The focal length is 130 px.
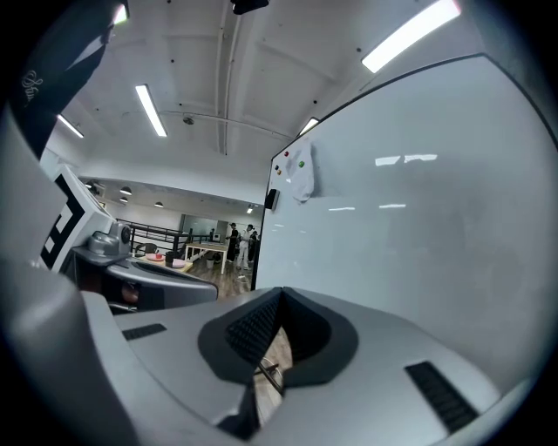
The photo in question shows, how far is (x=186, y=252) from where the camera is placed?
2.977 m

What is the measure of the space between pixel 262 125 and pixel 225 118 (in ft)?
2.508

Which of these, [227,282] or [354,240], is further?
[227,282]

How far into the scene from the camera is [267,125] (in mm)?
2336

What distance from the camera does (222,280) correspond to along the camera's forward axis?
111.52 inches

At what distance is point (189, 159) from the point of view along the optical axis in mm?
2777

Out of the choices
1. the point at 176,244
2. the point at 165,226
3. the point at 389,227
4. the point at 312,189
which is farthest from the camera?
the point at 165,226

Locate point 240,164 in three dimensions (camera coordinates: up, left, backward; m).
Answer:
(1.562, 1.102, -3.267)

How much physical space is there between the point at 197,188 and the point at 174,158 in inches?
41.88

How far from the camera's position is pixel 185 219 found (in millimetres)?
4041

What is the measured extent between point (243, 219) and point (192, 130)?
322.1 centimetres

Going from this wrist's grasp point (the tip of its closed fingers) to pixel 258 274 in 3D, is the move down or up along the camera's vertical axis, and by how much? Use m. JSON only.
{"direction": "down", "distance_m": 0.260}

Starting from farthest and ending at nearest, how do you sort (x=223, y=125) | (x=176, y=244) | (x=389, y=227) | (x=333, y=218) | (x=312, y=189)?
(x=176, y=244) → (x=223, y=125) → (x=312, y=189) → (x=333, y=218) → (x=389, y=227)

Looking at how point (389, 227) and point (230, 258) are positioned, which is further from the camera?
point (230, 258)

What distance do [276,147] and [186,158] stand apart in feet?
7.687

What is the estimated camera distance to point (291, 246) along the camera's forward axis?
21.88 inches

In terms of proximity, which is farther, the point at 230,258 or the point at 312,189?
the point at 230,258

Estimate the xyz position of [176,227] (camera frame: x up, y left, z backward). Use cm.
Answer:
(-20.2, 384.0, -406.9)

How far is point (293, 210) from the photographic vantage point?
1.944ft

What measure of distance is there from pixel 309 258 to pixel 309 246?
0.042m

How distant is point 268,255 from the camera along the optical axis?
2.288 ft

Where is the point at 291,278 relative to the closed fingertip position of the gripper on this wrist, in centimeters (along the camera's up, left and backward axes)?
(-17.8, -5.0, -40.9)

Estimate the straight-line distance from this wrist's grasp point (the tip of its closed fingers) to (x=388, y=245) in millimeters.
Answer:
306

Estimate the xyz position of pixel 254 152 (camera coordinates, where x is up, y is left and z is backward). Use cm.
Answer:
(180.2, 70.3, -313.1)

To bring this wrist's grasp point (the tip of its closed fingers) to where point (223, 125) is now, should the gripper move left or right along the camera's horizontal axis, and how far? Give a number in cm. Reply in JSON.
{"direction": "left", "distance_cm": 118.9}

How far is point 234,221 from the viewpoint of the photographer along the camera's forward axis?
4.612m

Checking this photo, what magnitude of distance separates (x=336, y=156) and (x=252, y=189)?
320.5 centimetres
